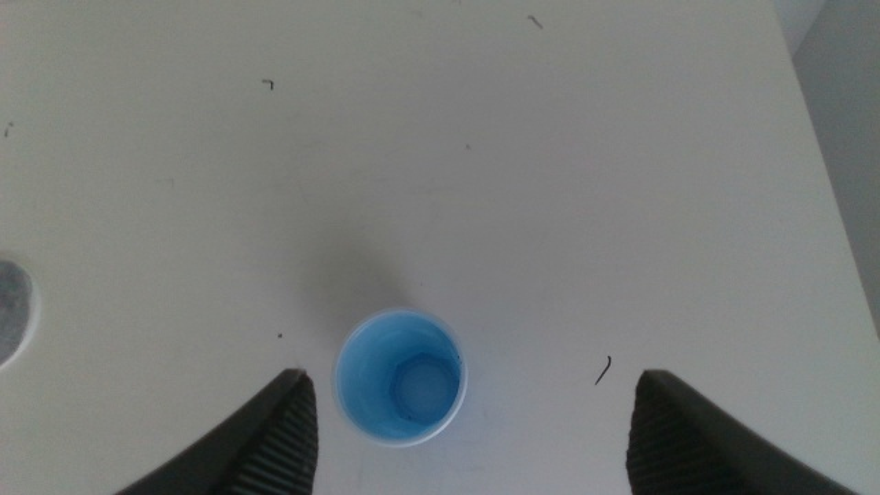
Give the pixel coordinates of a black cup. no black cup in view
Point to the cup, then give the depth in centimetres. (400, 378), 39.1 centimeters
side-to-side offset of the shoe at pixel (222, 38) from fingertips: not in this picture
